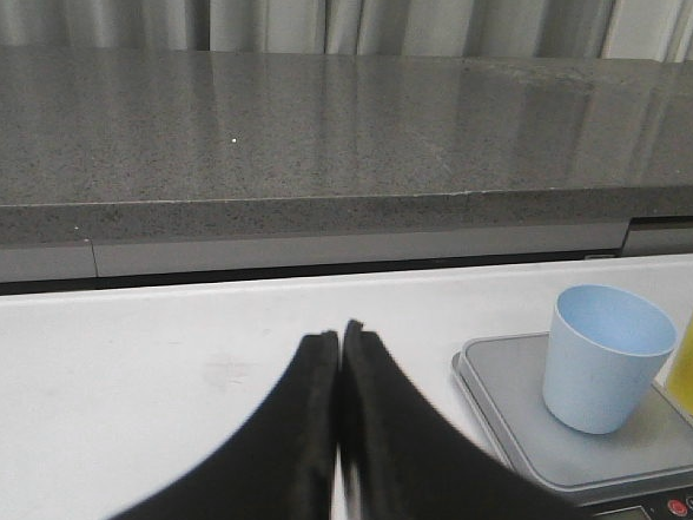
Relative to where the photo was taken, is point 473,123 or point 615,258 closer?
point 615,258

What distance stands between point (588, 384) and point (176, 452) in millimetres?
284

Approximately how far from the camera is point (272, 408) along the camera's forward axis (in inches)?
3.49

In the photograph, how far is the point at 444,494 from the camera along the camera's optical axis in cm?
6.6

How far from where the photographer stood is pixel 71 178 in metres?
0.563

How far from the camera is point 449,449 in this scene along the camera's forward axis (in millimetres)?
76

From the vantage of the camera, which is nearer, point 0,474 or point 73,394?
point 0,474

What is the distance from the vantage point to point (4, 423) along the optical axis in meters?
0.427

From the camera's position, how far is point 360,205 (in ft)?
1.890

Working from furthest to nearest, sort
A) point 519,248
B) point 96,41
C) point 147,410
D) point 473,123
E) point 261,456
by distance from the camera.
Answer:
point 96,41 → point 473,123 → point 519,248 → point 147,410 → point 261,456

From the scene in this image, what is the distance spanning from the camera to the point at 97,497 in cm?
38.4

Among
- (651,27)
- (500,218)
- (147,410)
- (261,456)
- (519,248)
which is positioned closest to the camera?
(261,456)

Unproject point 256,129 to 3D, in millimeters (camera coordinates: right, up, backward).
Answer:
(-113, 164, -717)

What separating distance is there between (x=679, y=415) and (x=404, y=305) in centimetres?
24.7

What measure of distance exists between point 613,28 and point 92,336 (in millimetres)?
1178

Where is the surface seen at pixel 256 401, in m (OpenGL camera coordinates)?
(-0.071, -0.112, -0.462)

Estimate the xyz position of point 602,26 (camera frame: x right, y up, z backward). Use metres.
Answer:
(0.532, 0.485, -1.199)

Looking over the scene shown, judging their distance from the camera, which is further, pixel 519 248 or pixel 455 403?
pixel 519 248

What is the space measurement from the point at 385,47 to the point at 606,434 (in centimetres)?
93.1

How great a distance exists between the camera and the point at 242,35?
1.082 metres

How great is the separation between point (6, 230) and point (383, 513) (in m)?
0.551

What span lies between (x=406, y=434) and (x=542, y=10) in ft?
4.129

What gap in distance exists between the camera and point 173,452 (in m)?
0.417
